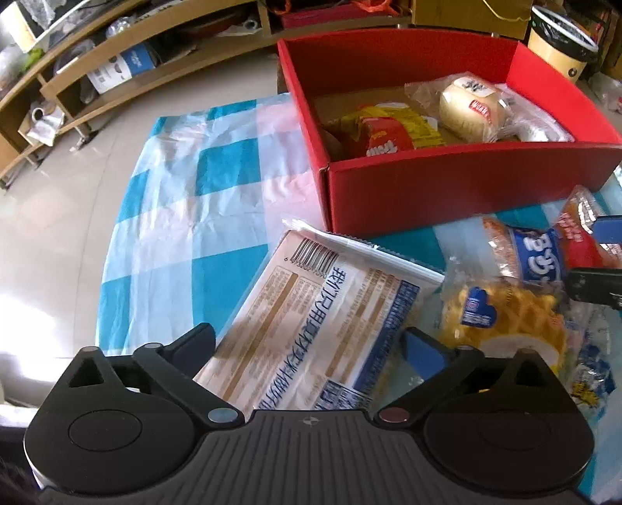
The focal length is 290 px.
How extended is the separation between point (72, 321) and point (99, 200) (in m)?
0.33

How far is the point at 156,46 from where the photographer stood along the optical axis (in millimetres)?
584

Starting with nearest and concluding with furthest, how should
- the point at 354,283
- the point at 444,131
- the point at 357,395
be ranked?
the point at 357,395 → the point at 354,283 → the point at 444,131

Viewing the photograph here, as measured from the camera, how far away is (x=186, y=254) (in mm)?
192

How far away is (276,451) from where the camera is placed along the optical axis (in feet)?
0.16

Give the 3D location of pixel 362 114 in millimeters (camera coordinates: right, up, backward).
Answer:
(34, 99, -173)

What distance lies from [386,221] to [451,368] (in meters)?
0.10

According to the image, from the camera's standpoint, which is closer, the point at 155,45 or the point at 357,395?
the point at 357,395

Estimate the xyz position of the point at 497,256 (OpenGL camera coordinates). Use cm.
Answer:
(11.7, 0.4, -15.7)

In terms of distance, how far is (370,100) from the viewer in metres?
0.24

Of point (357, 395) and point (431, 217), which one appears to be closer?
point (357, 395)

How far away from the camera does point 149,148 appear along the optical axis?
25.3 centimetres

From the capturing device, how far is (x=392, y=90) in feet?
0.82

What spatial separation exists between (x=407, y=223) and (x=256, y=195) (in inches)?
4.26

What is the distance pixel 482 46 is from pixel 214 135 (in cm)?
30.5

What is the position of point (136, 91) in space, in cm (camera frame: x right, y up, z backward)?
(-49.7, 49.0, -61.3)

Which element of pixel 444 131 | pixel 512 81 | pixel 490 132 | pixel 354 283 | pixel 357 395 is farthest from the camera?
pixel 512 81

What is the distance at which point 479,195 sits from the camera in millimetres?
156

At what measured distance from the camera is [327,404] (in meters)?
0.13

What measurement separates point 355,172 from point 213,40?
867 millimetres

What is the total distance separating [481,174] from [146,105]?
99.9 centimetres

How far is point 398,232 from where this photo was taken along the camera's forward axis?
182 millimetres

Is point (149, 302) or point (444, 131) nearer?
point (149, 302)
